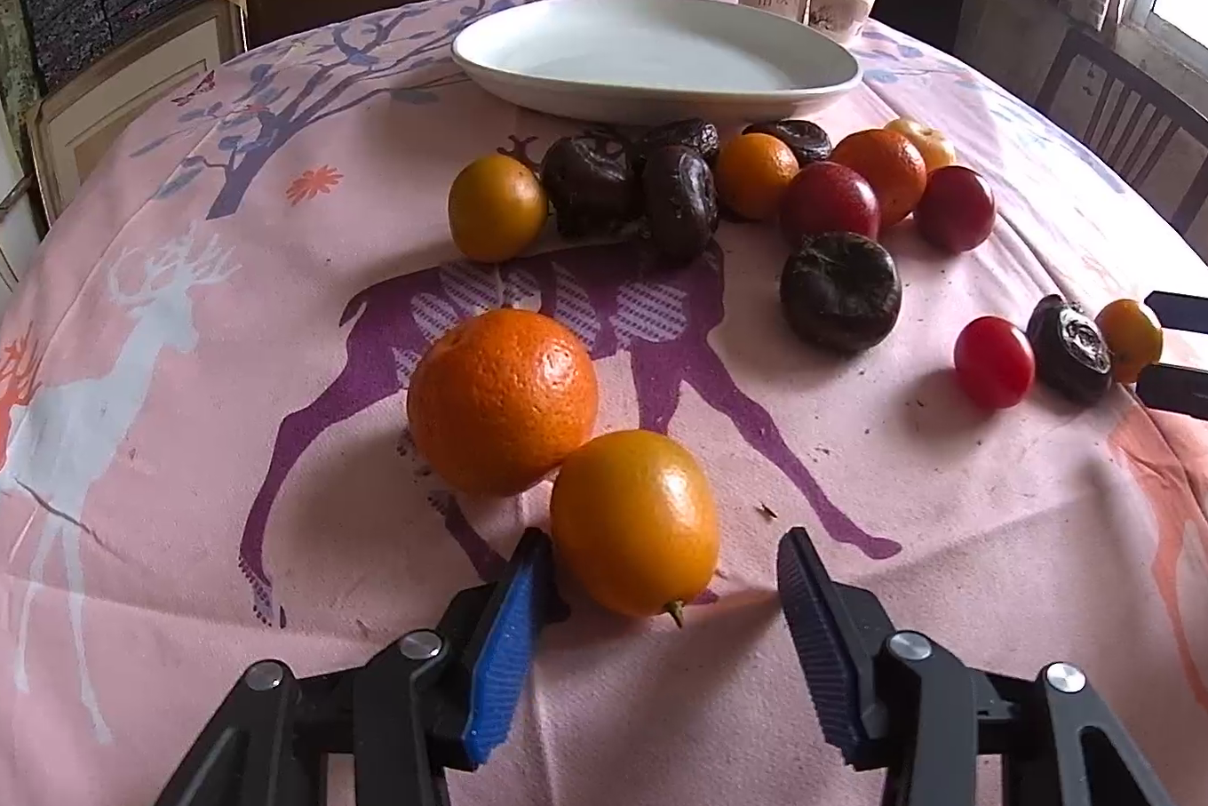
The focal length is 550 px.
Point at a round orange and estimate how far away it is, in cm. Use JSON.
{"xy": [504, 389], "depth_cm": 10.8}
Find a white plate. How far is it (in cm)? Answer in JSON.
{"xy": [579, 57], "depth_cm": 31.5}
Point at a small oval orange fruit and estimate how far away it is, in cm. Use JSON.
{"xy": [757, 164], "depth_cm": 19.6}
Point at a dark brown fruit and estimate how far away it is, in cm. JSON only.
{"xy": [840, 289], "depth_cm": 16.3}
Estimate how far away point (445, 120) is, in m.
0.26
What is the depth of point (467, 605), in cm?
8.9
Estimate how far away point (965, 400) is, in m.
0.17
